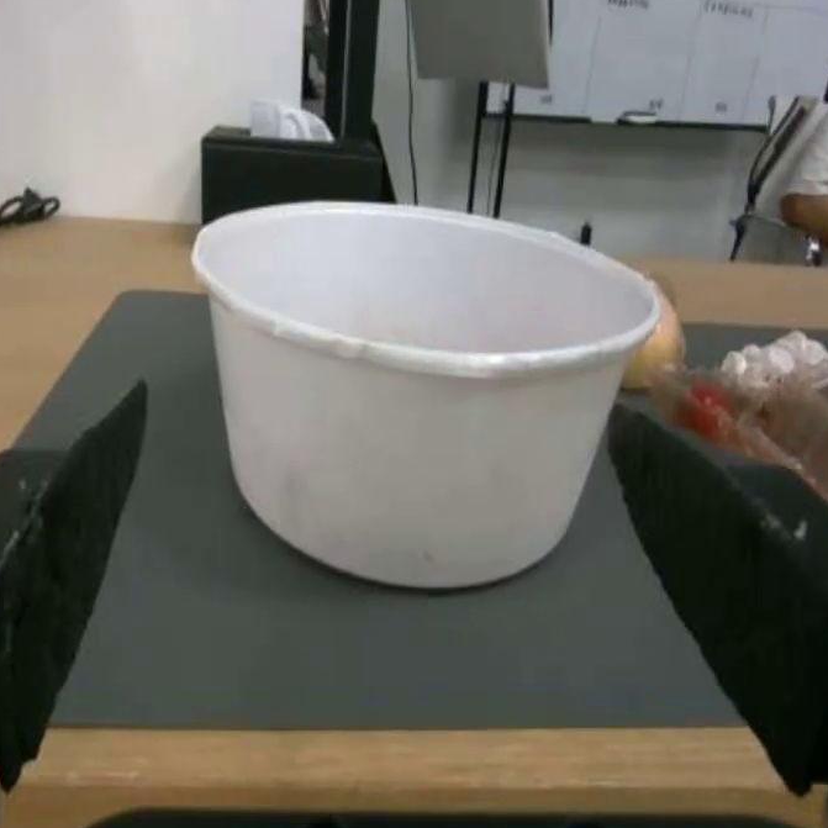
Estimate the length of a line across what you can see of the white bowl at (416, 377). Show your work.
Real size ≈ 21.8 cm
Edge pixels: (396, 584), (433, 210)
Size in pixels = √((433 - 396)² + (584 - 210)²) = 376 px
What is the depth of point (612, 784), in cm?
21.0
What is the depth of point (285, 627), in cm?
25.8
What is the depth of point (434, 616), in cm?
26.7
